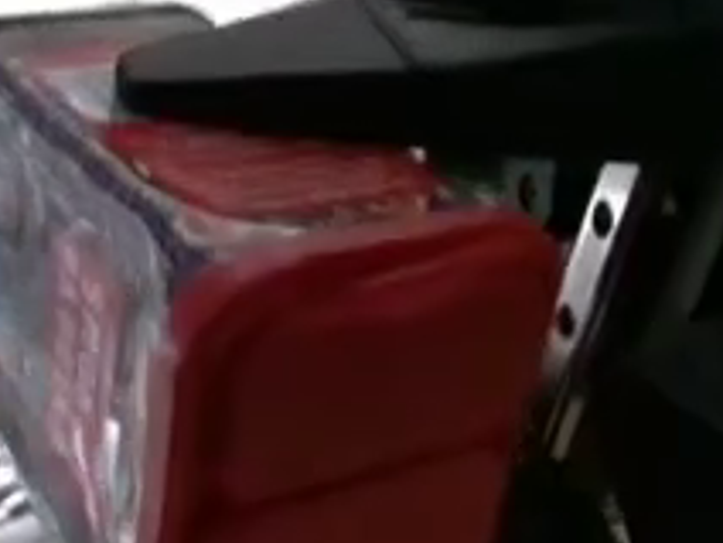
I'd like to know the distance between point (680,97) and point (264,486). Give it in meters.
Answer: 0.07
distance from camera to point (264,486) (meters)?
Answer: 0.12
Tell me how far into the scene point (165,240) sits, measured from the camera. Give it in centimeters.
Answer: 11
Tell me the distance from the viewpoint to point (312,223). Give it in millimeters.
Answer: 117
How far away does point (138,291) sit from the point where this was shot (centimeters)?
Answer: 11
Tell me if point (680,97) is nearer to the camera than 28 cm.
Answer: Yep
